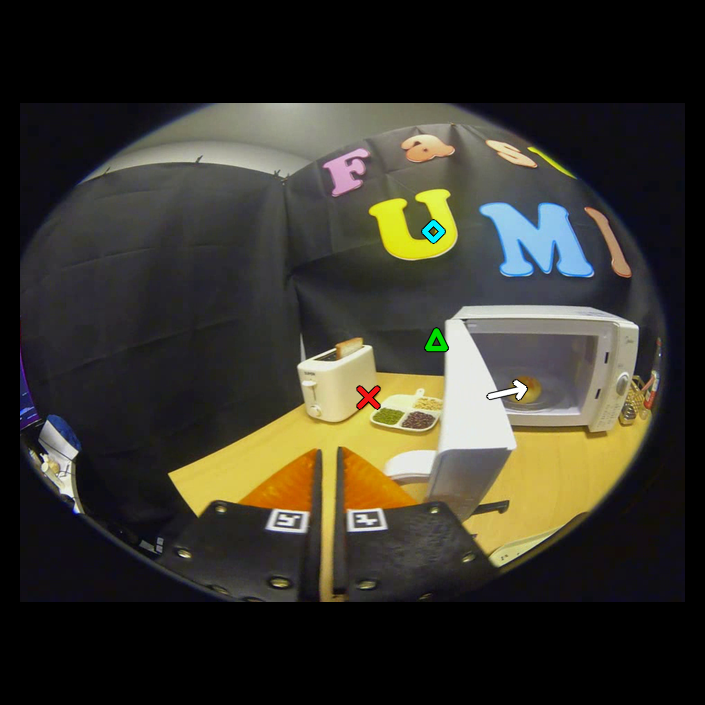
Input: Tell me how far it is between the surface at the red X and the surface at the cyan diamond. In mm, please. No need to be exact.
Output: Approx. 648 mm.
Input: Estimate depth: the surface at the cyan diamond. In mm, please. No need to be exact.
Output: Approx. 622 mm.
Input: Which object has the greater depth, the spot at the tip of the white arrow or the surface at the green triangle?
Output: The surface at the green triangle.
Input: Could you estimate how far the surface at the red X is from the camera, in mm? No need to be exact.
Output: Approx. 607 mm.
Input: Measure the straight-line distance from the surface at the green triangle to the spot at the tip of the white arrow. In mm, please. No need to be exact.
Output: Approx. 411 mm.
